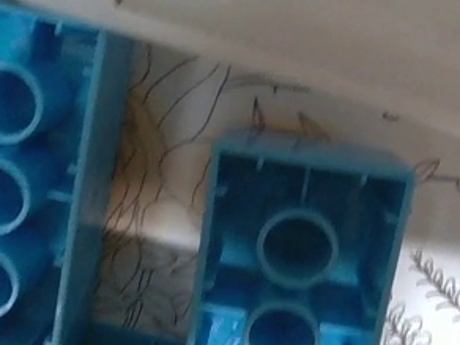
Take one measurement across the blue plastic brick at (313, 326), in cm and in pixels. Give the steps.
True span ≈ 3.0 cm
Endpoints: (197, 305), (378, 339)
Span in the image = √((378 - 197)² + (339 - 305)²) = 184 px
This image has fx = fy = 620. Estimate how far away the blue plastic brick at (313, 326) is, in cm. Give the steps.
Depth = focal length · true span / span in the image = 620 · 3.0 / 184 = 10.1 cm
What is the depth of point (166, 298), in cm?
12.8
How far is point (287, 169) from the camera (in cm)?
10.9
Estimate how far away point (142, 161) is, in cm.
12.2
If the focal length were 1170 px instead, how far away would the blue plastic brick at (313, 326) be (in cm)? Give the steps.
Depth = focal length · true span / span in the image = 1170 · 3.0 / 184 = 19.1 cm
